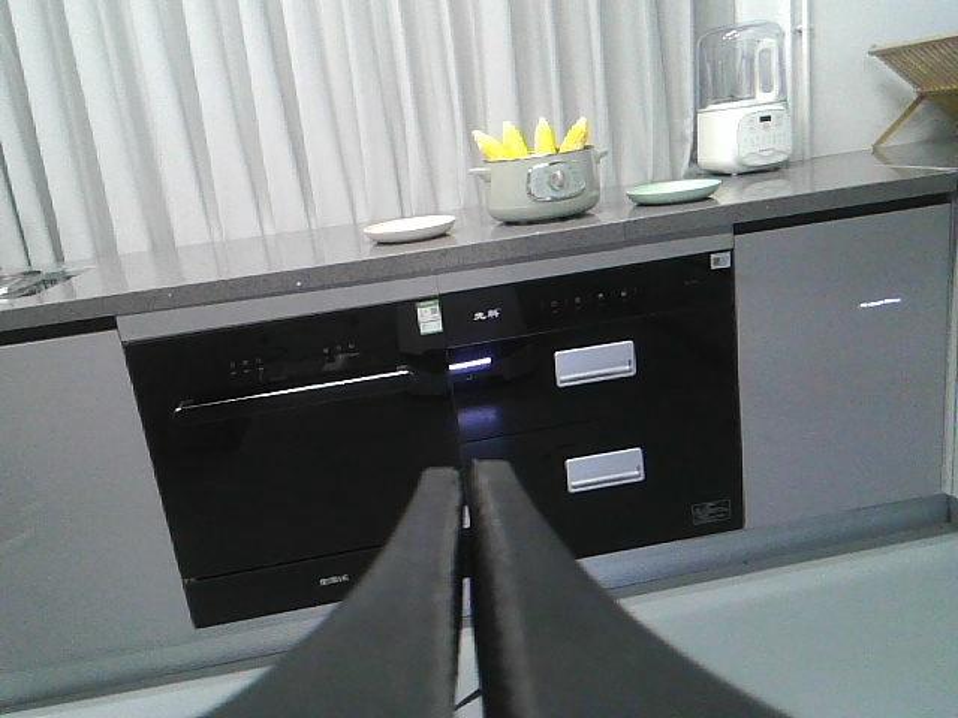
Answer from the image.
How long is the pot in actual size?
Roughly 0.23 m at its longest.
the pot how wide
roughly 0.13 m
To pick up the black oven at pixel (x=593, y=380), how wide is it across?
0.58 m or so.
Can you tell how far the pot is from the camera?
That's 1.49 m.
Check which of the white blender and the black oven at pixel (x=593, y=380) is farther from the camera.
That's the white blender.
